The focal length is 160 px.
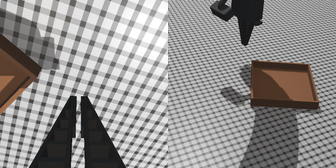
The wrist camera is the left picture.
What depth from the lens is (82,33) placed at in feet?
0.510

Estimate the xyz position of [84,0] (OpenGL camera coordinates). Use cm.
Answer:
(0.1, 7.5, -14.1)

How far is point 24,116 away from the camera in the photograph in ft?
0.667

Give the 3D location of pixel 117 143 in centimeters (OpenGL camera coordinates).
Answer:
(4.7, -8.2, -23.5)

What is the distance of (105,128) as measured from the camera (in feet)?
0.720

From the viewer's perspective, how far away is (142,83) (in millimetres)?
188

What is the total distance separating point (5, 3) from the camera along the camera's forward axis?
0.138 meters

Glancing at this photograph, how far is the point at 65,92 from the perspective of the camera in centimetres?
18.8

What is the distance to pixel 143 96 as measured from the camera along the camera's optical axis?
0.197 meters

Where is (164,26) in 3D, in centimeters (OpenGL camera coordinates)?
(7.8, 5.6, -15.7)

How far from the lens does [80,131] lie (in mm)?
220

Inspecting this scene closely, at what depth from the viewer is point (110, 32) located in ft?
0.513
